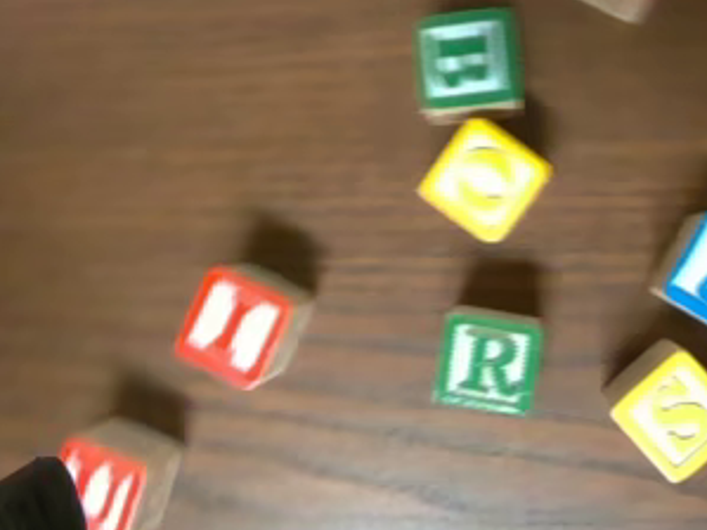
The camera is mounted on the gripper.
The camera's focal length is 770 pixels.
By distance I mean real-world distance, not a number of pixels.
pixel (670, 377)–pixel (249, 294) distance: 133 mm.
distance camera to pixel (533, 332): 232 mm.
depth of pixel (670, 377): 225 mm.
